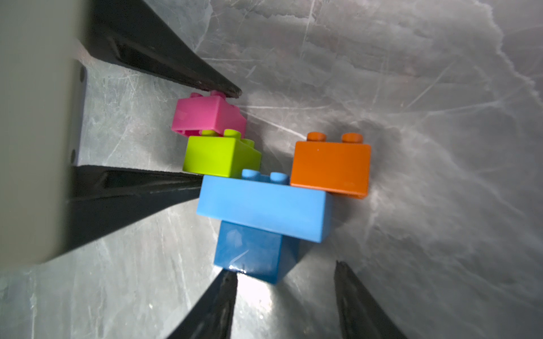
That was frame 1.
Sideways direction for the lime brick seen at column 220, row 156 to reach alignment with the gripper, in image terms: right.
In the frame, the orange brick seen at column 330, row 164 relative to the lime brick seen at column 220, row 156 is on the right.
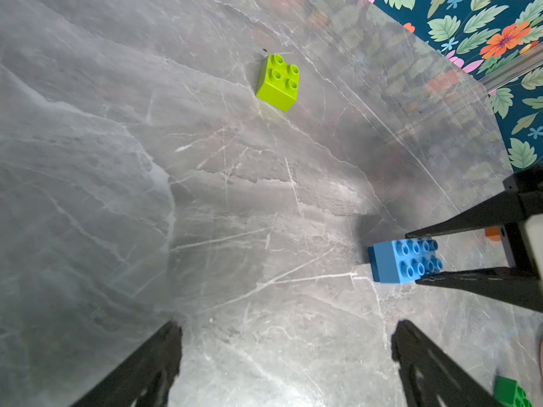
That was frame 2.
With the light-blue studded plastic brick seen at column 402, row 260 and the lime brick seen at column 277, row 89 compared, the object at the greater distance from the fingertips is the lime brick.
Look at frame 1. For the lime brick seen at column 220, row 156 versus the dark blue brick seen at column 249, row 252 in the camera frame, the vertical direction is up.
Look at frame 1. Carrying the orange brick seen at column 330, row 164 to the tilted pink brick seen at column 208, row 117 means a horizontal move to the left in the frame.
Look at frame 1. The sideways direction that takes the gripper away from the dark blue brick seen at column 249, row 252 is right.
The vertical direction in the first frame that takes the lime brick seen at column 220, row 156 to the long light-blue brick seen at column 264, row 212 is down.
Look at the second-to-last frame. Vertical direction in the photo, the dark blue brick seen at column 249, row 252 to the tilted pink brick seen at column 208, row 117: up.
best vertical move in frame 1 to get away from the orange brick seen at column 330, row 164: down
